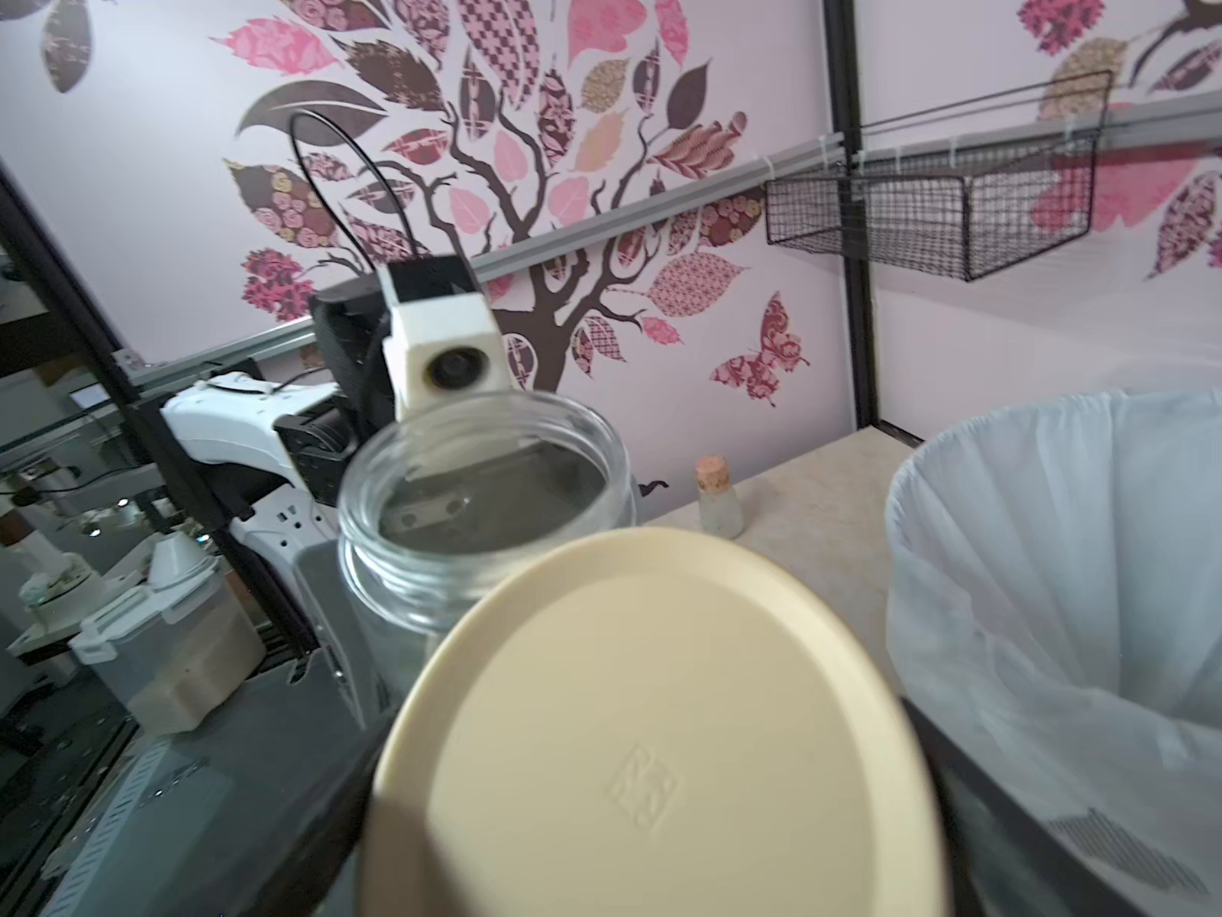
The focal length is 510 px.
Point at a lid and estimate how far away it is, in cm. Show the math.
Location: (649, 740)
Opposite edges: (396, 722), (906, 722)
Size in the image = 906 − 396 = 510 px
True size ≈ 7.3 cm
Depth = focal length × true size ÷ size in the image = 510 × 7.3 ÷ 510 = 7.3 cm
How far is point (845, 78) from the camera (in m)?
0.735
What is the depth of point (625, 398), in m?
0.847
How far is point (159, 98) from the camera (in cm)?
56.2
